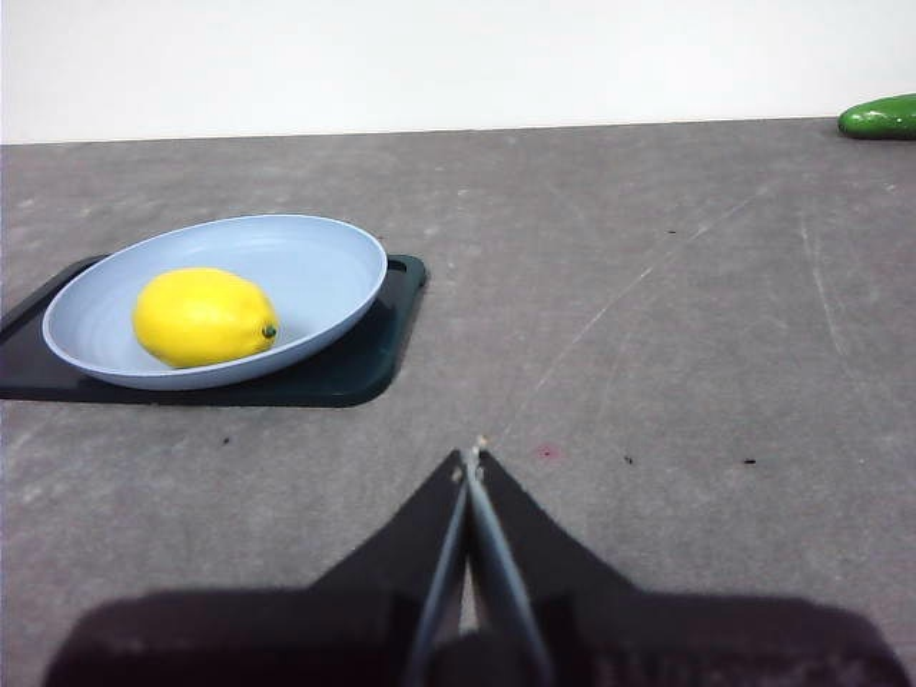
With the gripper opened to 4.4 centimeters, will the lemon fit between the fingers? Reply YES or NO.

NO

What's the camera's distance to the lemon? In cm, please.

Around 32.6 centimeters

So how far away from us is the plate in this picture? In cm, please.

Around 44.8 centimeters

